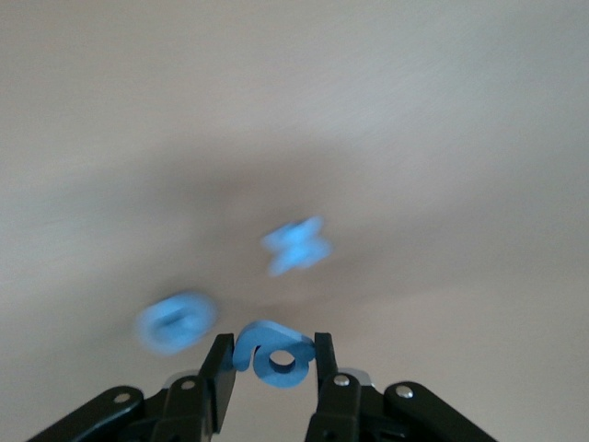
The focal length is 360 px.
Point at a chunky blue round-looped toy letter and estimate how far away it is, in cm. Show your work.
Position in the image: (262, 336)
Opposite edges: (237, 338), (308, 369)
Size in pixels = sqrt((308 - 237)**2 + (369 - 338)**2) = 77 px
Physical size ~ 3.2 cm
Distance from the camera = focal length * physical size / size in pixels = 360 * 3.2 / 77 = 15.0 cm
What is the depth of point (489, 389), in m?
0.226
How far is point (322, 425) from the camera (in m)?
0.088
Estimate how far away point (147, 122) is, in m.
0.194
